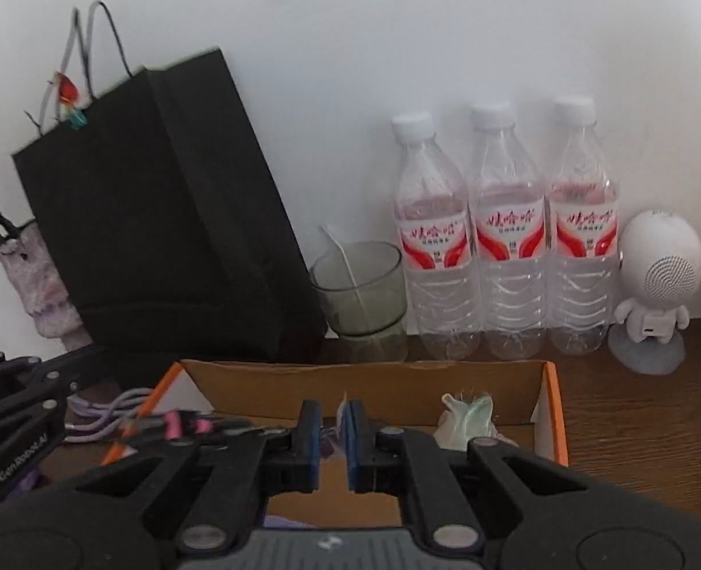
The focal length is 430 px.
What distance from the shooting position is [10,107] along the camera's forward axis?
16.37 inches

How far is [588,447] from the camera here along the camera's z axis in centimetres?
27.7

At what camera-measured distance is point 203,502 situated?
62 mm

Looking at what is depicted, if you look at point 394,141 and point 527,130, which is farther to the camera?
point 394,141

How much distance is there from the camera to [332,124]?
35.6 cm

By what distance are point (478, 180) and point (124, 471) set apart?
30.1cm

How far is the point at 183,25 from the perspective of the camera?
0.328 m

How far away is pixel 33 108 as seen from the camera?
41.0 cm

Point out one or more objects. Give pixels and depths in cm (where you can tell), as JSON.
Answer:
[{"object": "dark braided cable", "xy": [215, 425]}, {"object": "black paper bag", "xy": [157, 217], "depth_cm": 31.8}, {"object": "crumpled pale green bag", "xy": [467, 410], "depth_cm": 26.7}, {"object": "cardboard box", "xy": [358, 385], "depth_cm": 33.7}, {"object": "brown tabletop", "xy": [648, 412], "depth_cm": 28.1}, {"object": "glass", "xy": [358, 290]}]

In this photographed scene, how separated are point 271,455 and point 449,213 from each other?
26.7cm

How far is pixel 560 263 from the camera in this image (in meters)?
0.318

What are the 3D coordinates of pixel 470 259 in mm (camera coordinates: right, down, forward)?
(99, -22, 343)

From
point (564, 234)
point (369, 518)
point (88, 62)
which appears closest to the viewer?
point (369, 518)

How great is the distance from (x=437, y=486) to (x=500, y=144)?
28.4 centimetres

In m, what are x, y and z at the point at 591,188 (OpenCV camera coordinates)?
(0.181, -0.074, 0.282)

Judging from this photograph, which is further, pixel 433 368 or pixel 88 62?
pixel 88 62

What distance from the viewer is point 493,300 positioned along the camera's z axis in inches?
13.80

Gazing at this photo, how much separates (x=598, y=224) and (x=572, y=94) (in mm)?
106
